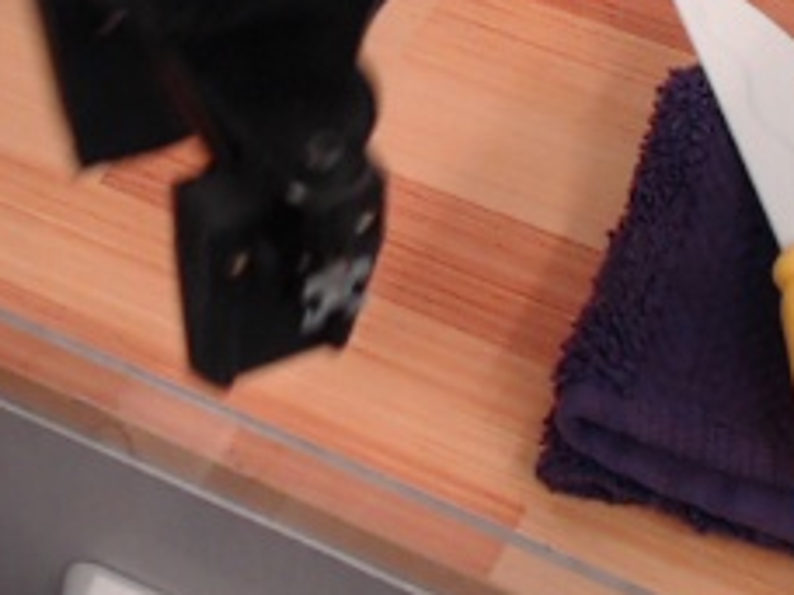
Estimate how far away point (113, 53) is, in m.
0.358
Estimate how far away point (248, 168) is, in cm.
30.2
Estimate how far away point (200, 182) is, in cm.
30.3
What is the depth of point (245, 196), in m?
0.300
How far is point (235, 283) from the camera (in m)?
0.305
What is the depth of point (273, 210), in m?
0.299
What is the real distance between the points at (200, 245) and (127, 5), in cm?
3.6
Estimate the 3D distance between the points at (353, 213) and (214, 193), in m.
0.021
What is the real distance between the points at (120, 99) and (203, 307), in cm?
6.0
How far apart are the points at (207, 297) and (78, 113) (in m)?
0.064
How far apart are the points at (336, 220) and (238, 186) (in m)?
0.017
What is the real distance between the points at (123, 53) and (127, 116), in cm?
1.5
